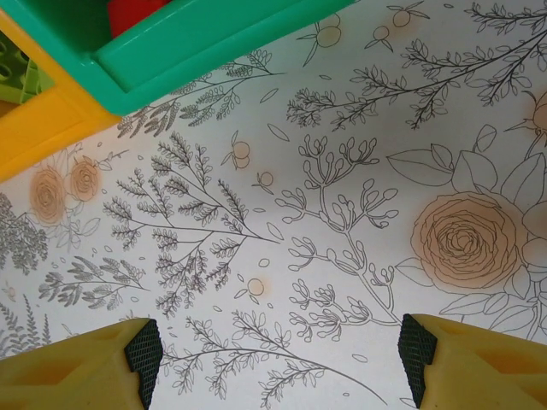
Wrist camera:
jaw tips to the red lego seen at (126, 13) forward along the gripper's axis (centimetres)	10.0
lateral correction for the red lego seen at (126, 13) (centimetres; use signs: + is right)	-6.7
